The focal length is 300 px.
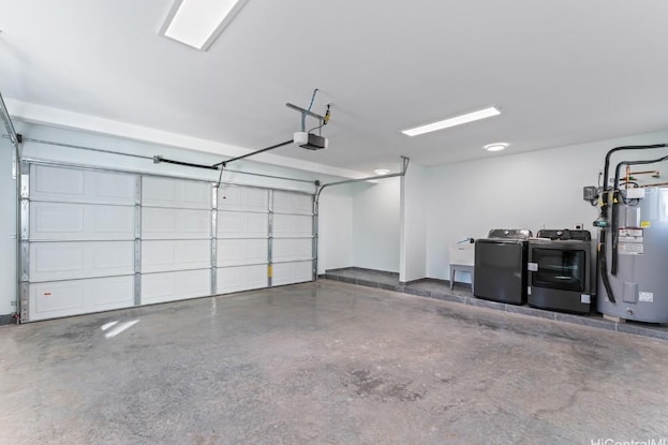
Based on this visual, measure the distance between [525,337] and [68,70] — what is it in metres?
5.61

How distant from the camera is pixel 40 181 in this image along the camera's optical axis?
4.03 metres

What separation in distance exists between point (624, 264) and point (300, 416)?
14.5 feet

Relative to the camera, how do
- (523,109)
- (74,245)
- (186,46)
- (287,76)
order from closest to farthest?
(186,46), (287,76), (523,109), (74,245)

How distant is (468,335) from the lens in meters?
3.65

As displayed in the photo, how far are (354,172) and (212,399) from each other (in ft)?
20.0

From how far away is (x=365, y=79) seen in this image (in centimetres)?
287

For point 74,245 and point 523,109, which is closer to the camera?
point 523,109

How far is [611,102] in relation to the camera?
10.8ft

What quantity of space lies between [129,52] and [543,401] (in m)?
4.27

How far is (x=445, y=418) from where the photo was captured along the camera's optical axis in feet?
6.66

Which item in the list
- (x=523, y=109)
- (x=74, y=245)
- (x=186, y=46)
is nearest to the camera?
(x=186, y=46)

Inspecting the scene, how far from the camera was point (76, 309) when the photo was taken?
4265 millimetres

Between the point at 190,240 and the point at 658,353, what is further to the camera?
the point at 190,240

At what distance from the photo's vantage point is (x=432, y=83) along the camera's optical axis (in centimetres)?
293

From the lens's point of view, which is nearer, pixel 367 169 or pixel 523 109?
pixel 523 109

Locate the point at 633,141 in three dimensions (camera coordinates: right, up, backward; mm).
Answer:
(4418, 1205, -4404)

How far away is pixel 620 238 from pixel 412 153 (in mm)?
3244

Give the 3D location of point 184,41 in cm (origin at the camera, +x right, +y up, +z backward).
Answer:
(-115, 139, -230)

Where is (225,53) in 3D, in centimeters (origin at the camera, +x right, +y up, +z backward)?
(-89, 140, -247)

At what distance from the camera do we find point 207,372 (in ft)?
8.74

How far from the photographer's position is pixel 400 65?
8.64 ft

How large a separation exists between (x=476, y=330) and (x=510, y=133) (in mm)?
2860
